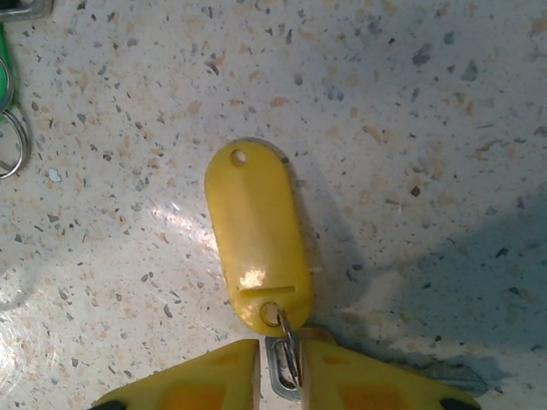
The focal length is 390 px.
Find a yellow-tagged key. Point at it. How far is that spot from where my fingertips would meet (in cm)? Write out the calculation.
Where the fingertips would meet: at (279, 359), depth ≈ 9.3 cm
Yellow-tagged key: at (248, 193), depth ≈ 9.2 cm
Forward = object depth − fingertip depth = 9.2 − 9.3 = -0.1 cm
Right of the fingertips ≈ -0.7 cm
Down from the fingertips ≈ -3.9 cm
Distance = √(forward² + right² + down²) = √((-0.1)² + (-0.7)² + (-3.9)²) = 4.0 cm
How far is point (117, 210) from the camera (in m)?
0.11
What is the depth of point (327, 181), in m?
0.09
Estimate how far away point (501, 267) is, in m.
0.08
